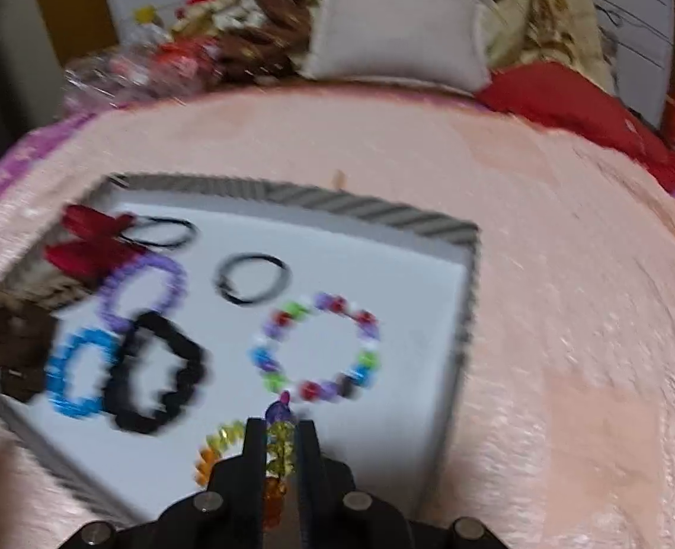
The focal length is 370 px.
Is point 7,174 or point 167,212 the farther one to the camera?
point 7,174

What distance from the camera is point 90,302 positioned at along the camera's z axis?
0.727 ft

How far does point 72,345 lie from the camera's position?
0.620 feet

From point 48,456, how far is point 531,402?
0.878ft

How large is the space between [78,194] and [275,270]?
319 mm

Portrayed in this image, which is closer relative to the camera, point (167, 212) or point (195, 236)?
point (195, 236)

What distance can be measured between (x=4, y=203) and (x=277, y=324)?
53.2 centimetres

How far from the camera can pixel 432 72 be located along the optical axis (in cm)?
67.5

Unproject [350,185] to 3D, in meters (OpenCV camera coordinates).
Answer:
(0.013, -0.080, 0.321)

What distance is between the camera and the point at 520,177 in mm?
338

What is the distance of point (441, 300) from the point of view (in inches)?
8.50

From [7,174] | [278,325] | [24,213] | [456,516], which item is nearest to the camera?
[456,516]

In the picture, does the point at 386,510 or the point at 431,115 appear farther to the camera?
the point at 431,115

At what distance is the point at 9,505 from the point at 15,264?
0.648 feet

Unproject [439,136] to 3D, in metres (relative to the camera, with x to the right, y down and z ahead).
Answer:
(0.124, -0.165, 0.399)

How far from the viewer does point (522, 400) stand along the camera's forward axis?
17.1cm

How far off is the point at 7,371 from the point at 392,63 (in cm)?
81.7

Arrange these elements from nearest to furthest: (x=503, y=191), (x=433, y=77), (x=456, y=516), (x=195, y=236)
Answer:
(x=456, y=516) → (x=195, y=236) → (x=503, y=191) → (x=433, y=77)

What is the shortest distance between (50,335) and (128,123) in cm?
49.0

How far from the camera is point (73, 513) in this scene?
0.118m

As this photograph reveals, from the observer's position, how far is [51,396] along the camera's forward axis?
16.1cm

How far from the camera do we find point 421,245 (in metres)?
0.238

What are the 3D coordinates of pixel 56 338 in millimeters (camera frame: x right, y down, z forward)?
(-197, 38, 196)
